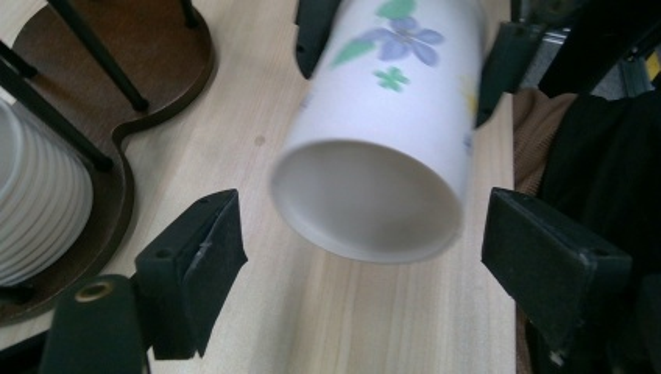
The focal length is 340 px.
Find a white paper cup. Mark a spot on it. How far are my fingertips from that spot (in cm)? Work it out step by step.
Where the fingertips would meet: pixel (359, 209), depth ≈ 11.4 cm
White paper cup: pixel (370, 172), depth ≈ 8.4 cm
Forward = object depth - fingertip depth = 8.4 - 11.4 = -3.0 cm
Right of the fingertips ≈ 0.0 cm
Down from the fingertips ≈ -1.1 cm
Distance = √(forward² + right² + down²) = √((-3.0)² + 0.0² + (-1.1)²) = 3.2 cm
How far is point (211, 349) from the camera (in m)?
0.151
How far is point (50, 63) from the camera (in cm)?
18.7
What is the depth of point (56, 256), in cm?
14.6
